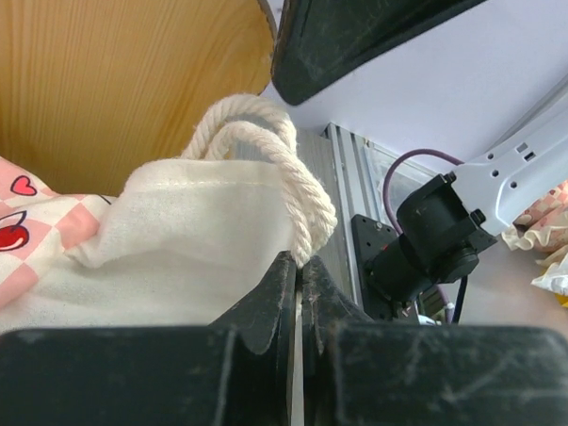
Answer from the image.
I'd like the distance from the camera to point [358, 115]. Answer in a sentence.
It's about 0.670 m away.

From this vantage point, how far off is point [105, 214]? Answer in a sentence.
It's 0.152 m away.

Can you tell how far point [332, 13] is from the camera? Tell me briefly.
Maybe 0.115 m.

Camera distance of point [38, 139]? Tell me briefly.
Roughly 0.212 m from the viewpoint.

Of the two, point [494, 14] and point [244, 20], which is closest to the camera? Answer in a sentence.
Pretty sure it's point [244, 20].

Compute the depth of point [137, 3] in camera coordinates. Tell me briefly.
Roughly 0.159 m from the viewpoint.

